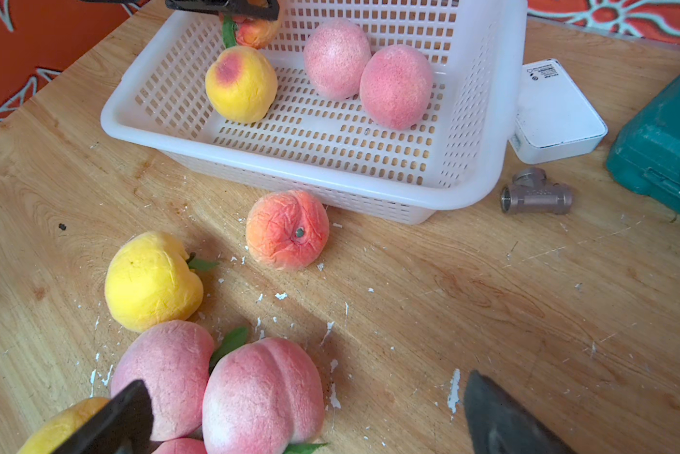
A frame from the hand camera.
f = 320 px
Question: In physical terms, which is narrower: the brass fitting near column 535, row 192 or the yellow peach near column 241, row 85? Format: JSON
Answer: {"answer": "brass fitting"}

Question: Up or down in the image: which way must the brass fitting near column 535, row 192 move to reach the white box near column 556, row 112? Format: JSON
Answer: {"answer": "up"}

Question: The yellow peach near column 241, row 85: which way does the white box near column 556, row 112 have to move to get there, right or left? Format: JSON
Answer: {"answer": "left"}

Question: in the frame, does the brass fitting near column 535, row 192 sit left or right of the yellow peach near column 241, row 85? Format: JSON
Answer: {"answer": "right"}

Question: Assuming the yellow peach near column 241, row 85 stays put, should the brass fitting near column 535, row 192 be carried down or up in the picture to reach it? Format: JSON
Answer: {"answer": "up"}

